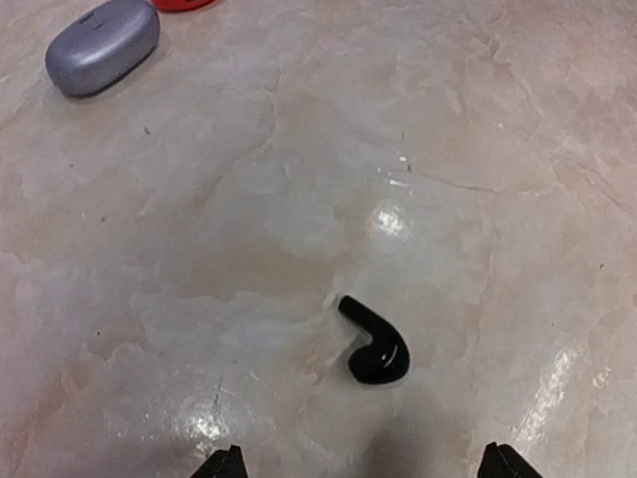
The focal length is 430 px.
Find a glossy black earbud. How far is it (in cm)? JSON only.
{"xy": [382, 361], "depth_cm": 12.7}
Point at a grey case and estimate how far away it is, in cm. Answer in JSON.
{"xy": [117, 33], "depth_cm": 16.4}
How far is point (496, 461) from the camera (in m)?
0.084
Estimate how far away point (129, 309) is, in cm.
13.4
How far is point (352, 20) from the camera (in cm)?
21.8
